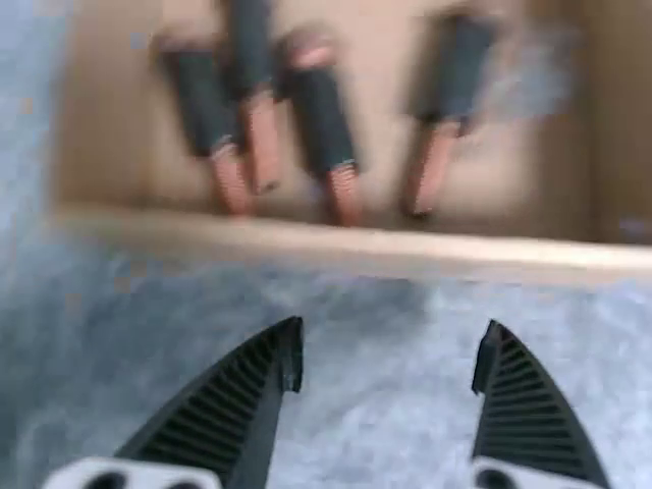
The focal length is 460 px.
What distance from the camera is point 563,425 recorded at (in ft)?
0.281

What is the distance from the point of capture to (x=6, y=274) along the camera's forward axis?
15.3cm

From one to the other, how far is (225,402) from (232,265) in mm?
65

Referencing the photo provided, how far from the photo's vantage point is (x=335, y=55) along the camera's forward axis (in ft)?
0.543

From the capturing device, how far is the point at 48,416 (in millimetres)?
145

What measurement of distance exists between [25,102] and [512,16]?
0.179 m

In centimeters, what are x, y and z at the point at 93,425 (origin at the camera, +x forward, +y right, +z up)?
(14.4, -7.6, -5.6)

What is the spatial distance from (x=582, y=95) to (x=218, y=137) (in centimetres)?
12.6

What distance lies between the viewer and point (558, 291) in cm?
14.9

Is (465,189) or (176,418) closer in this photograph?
(176,418)

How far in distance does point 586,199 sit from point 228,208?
12.0 centimetres

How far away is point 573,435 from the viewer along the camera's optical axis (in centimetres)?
8.3

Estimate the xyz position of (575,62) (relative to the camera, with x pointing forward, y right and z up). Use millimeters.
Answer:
(163, 84, 65)

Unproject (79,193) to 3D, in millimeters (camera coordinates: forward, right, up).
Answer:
(114, -64, 13)

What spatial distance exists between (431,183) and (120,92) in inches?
3.81

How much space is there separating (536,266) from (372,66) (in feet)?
0.319

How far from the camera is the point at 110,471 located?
0.232 feet

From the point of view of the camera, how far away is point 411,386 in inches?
5.71

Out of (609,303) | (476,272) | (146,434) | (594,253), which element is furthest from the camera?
(609,303)

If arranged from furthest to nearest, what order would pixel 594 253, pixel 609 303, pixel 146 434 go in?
1. pixel 609 303
2. pixel 594 253
3. pixel 146 434

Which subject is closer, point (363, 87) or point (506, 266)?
point (506, 266)

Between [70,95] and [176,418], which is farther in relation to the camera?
[70,95]

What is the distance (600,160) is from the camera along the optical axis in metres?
0.150
